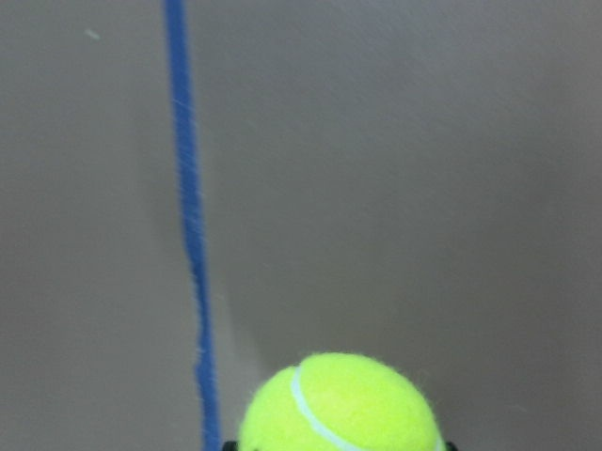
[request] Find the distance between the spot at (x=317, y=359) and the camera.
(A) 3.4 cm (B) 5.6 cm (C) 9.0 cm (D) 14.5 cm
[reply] (D) 14.5 cm
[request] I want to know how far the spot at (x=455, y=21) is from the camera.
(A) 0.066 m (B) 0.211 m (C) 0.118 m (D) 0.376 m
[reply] (B) 0.211 m
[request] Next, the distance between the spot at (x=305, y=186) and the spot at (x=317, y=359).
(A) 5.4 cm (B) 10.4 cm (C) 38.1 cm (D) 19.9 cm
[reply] (B) 10.4 cm
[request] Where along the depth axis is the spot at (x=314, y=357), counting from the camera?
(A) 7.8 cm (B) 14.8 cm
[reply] (B) 14.8 cm
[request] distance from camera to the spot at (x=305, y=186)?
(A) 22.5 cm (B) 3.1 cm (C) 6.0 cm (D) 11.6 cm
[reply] (A) 22.5 cm
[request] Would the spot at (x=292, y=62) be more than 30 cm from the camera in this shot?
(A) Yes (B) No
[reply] (B) No
